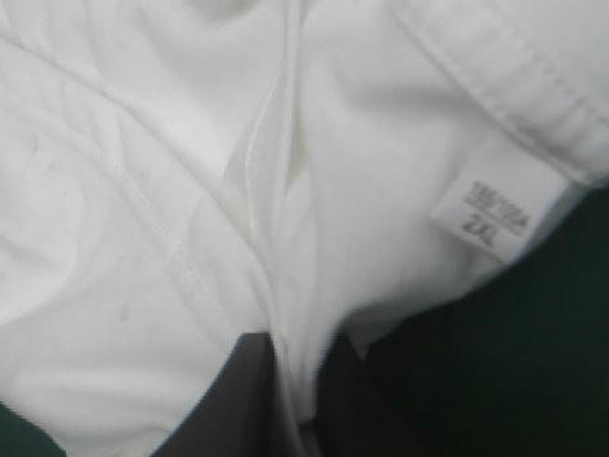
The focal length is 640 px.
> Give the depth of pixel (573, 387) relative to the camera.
~10.5 cm
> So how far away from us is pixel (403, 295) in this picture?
~11.1 cm
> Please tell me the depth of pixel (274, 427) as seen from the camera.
~10.5 cm
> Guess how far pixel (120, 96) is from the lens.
~17.9 cm
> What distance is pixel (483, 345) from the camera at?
~11.7 cm
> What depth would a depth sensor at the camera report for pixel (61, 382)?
~16.0 cm
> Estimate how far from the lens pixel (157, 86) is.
~17.2 cm
